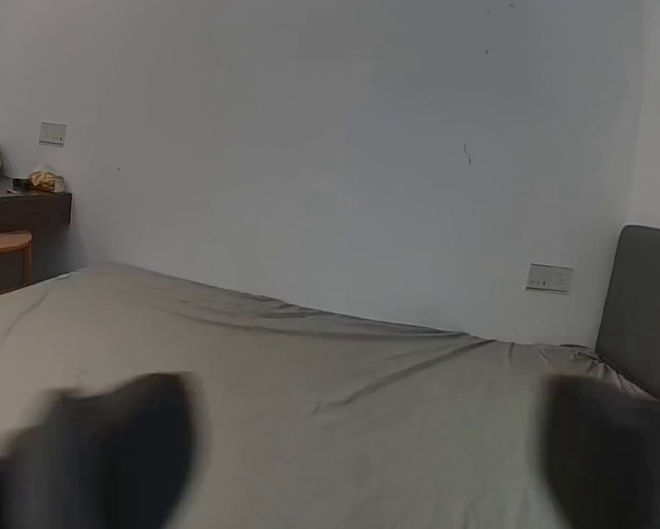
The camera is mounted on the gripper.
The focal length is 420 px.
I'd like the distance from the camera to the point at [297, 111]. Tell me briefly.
Close to 142 centimeters.

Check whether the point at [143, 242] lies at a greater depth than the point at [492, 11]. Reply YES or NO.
YES

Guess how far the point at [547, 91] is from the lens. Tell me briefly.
127 centimeters or so.

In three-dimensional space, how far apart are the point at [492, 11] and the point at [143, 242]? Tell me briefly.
~164 centimeters

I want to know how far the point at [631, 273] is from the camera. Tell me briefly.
The camera is 118 centimeters from the point at [631, 273].

